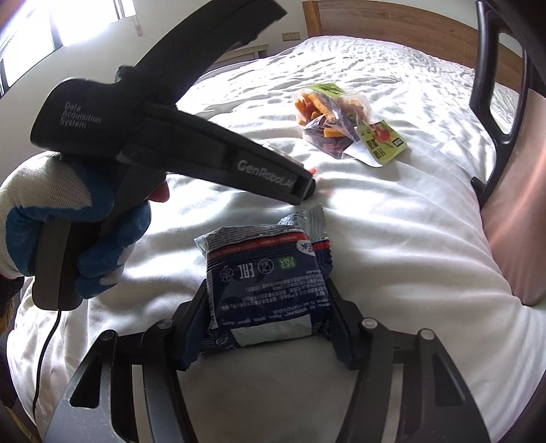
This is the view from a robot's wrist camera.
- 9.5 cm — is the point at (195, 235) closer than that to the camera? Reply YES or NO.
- NO
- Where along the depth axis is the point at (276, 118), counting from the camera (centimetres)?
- about 23.4 cm
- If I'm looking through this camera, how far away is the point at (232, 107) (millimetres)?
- about 312 mm
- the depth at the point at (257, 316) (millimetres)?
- about 87 mm
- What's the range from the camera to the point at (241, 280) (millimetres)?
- about 94 mm
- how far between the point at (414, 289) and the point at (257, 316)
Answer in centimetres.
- about 8.3 cm
